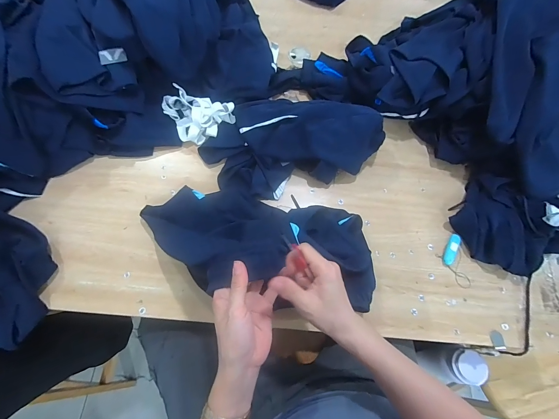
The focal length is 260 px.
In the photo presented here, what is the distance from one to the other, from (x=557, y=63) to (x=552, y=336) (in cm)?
48.7

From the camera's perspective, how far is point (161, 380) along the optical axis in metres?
0.48

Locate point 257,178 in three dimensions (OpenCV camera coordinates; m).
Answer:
(-0.047, -0.065, 0.560)

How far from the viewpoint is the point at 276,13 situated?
2.559ft

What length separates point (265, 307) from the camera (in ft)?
1.08

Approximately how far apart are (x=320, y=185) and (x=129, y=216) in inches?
16.03

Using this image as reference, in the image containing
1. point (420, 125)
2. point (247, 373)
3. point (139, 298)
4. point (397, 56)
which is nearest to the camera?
point (247, 373)

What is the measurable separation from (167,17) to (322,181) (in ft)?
1.40

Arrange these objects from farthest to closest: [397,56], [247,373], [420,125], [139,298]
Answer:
[420,125] > [397,56] > [139,298] > [247,373]

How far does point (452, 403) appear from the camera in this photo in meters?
0.30

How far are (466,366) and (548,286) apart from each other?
0.22 m

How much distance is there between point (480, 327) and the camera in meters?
0.48

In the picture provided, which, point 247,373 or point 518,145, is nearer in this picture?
point 247,373

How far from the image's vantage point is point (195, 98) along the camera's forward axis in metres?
0.58

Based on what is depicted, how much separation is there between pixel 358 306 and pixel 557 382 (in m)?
0.59

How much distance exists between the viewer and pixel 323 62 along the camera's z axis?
0.65 metres

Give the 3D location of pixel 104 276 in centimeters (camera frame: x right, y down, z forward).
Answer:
(-32.9, 12.7, 49.6)

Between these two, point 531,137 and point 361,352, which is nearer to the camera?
point 361,352

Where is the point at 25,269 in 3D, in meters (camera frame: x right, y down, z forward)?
(-0.440, 0.104, 0.459)

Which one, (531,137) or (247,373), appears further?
(531,137)

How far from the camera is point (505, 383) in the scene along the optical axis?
1.999ft

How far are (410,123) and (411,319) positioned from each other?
461 mm

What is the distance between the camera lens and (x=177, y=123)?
1.960ft
